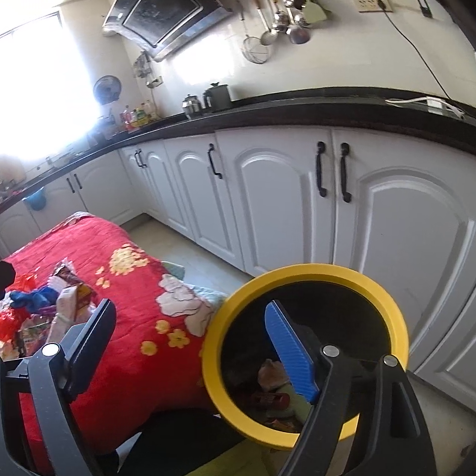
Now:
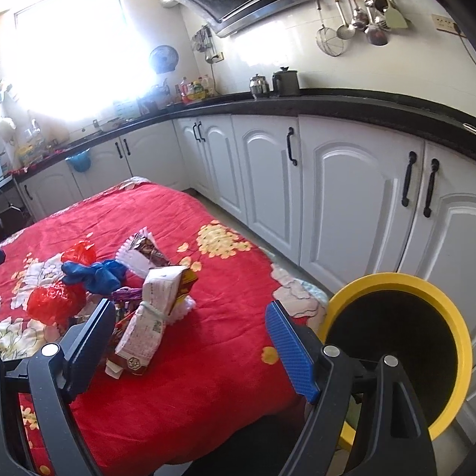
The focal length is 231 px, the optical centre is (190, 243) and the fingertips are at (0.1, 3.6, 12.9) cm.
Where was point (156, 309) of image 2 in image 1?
[65, 317]
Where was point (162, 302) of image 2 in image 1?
[67, 312]
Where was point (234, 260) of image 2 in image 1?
[131, 275]
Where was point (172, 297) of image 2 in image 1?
[73, 307]
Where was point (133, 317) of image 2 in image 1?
[51, 325]
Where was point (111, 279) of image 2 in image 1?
[43, 300]
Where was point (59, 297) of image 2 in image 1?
[8, 318]
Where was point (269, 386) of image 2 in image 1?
[151, 373]
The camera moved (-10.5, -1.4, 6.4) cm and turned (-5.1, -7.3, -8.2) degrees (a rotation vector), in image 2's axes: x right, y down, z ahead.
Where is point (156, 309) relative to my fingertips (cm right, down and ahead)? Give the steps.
Same point in image 1: (65, 317)
Lens distortion: too large to triangulate
Depth ≈ 21.7 cm
Right of the camera ≈ -3.4 cm
Down from the camera ≈ 6.4 cm
Offset = (right, down, depth) - fingertips = (-3.4, 6.4, 21.7) - (0.1, 3.6, 12.9) = (-3.5, 2.8, 8.8) cm
If I closed now, would that point be between the fingertips? no
